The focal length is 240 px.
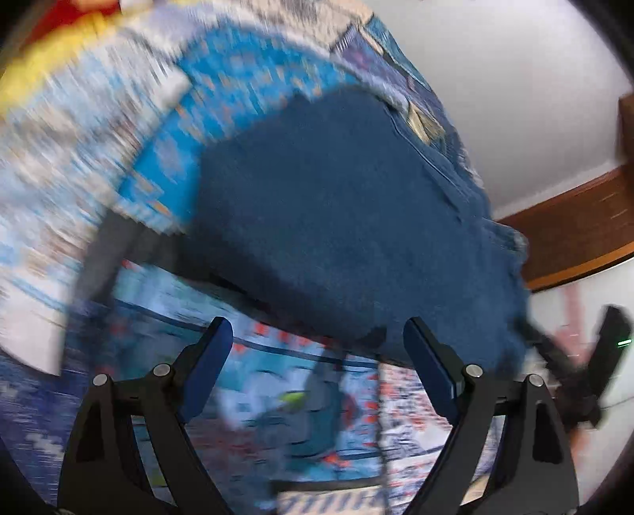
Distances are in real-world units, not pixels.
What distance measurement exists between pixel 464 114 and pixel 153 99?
172.6 centimetres

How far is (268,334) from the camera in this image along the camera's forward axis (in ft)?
0.48

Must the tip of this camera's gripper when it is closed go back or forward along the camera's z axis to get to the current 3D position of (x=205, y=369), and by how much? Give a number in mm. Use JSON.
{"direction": "back", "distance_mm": 53}

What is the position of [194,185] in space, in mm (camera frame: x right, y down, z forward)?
(-101, -58, 176)

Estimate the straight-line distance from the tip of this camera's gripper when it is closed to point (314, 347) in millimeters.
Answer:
33

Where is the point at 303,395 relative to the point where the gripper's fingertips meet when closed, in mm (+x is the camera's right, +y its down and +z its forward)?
(-8, 52, 2)

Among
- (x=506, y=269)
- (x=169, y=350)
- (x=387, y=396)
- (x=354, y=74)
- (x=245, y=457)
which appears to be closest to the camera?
(x=245, y=457)

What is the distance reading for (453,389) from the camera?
0.205 feet

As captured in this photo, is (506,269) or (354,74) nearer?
(354,74)

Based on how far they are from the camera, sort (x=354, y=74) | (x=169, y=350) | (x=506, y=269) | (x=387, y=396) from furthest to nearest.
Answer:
(x=506, y=269) > (x=354, y=74) > (x=387, y=396) > (x=169, y=350)

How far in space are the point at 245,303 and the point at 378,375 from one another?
107mm

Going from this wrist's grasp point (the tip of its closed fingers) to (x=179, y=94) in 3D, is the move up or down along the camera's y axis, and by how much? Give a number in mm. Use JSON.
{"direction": "up", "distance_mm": 183}

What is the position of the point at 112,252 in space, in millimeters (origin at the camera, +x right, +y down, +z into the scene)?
(-142, -2, 125)

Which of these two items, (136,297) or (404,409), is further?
(404,409)

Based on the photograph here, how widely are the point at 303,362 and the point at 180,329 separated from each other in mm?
81

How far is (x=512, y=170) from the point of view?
142.4 cm

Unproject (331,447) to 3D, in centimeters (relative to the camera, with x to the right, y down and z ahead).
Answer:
(0.9, 12.0, 11.8)

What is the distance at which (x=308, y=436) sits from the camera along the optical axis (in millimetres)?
119

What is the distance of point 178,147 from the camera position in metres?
0.17

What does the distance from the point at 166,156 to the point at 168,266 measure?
0.09 m

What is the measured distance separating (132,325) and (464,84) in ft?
5.69

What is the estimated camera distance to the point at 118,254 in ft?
0.42

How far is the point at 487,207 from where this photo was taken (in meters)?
0.34

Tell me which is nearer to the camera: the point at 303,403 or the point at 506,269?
the point at 303,403

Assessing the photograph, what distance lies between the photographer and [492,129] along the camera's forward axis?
1204 mm

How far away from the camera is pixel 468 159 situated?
1.697 ft

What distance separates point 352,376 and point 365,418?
33 mm
